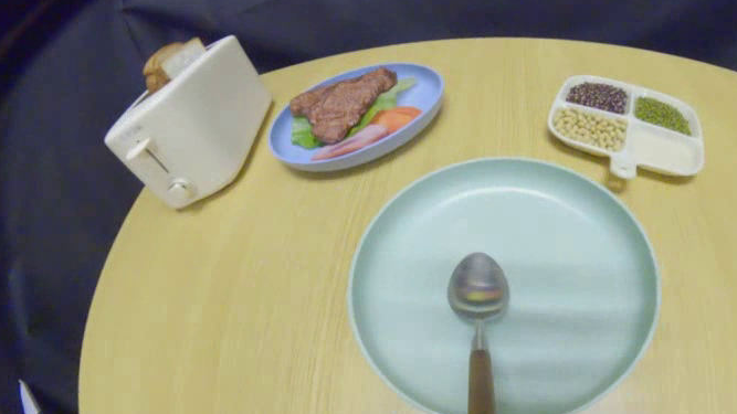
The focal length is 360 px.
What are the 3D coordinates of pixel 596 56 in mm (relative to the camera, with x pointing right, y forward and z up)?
(300, 415, 288)

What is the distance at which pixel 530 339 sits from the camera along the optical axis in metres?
0.190

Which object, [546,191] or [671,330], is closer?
[671,330]

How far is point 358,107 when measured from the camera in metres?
0.394

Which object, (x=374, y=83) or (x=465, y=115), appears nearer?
(x=465, y=115)

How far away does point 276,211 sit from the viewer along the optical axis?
36.3 cm

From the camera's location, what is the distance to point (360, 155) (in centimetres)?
33.0

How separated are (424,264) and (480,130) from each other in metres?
0.182

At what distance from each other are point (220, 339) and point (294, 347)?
0.088m

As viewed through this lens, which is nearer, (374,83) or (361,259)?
(361,259)

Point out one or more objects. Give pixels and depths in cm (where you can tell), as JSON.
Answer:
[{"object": "white toaster", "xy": [191, 135]}, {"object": "spoon", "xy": [478, 322], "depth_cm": 19.9}, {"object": "pale green plate", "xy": [575, 246], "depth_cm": 22.0}]

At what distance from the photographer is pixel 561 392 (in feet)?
0.515

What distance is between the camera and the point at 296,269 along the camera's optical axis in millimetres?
302

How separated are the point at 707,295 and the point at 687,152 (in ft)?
0.570

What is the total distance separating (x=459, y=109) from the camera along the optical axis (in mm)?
383

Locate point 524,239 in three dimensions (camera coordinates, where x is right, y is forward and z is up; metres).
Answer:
(0.112, 0.240, -0.025)

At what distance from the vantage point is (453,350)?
0.204m

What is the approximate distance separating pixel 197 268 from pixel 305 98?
255mm
